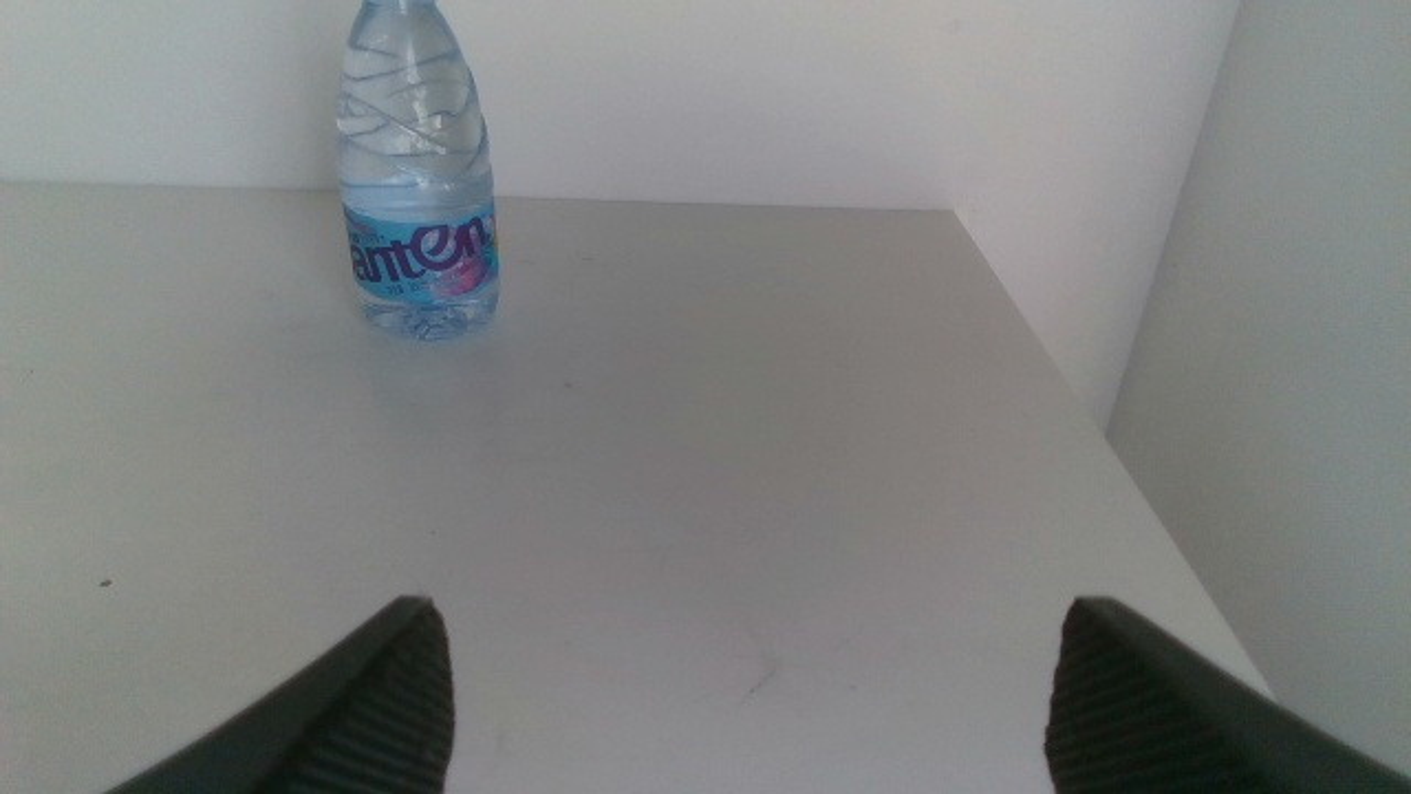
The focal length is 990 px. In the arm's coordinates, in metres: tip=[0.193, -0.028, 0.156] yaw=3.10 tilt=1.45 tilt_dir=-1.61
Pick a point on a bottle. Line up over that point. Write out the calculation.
Bottle: pixel (413, 146)
Where the gripper would land: below the picture
Offset right in the picture ≈ -0.133 m
Offset up in the picture ≈ 0.336 m
Picture right, in the arm's axes = (cos(yaw), sin(yaw)) = (cos(3.10), sin(3.10)) = (-0.999, 0.042)
Picture up, in the arm's axes = (-sin(yaw), cos(yaw)) = (-0.042, -0.999)
Move = offset right * picture right + offset up * picture up = -0.133 * (-0.999, 0.042) + 0.336 * (-0.042, -0.999) = (0.119, -0.341) m
New position = tip + move = (0.193, -0.028) + (0.119, -0.341) = (0.312, -0.369) m
Distance to move = sqrt(0.119^2 + (-0.341)^2) = 0.361 m
Already lined up (within 0.02 m)? 0.361 >= 0.02, so no
